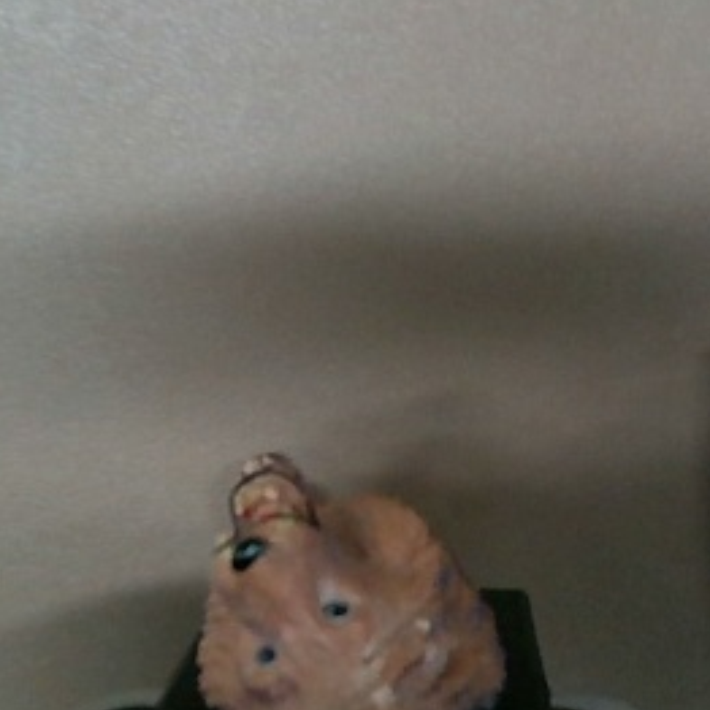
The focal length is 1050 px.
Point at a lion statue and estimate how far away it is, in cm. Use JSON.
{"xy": [348, 651], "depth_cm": 11.2}
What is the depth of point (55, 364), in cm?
16.8
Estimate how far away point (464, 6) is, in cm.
16.8
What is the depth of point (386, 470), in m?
0.176
